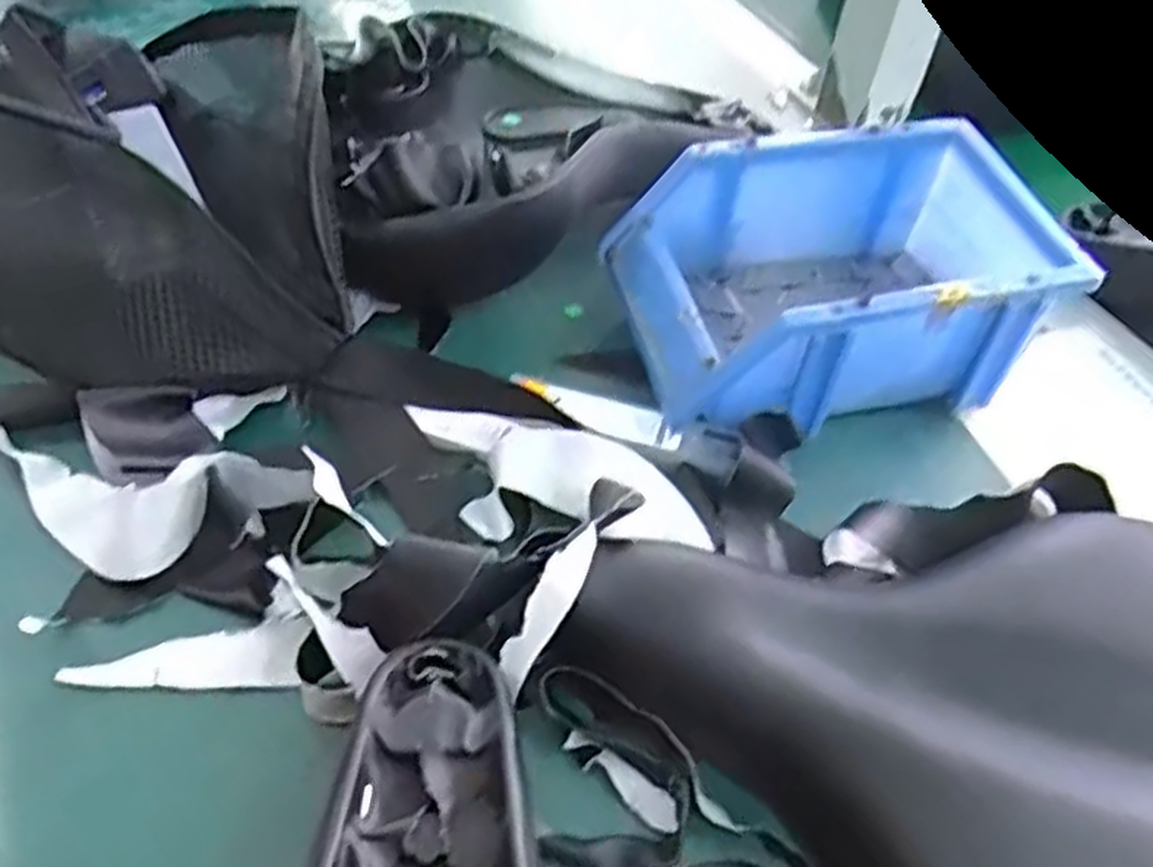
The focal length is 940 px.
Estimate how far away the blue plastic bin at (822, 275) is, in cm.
42.5
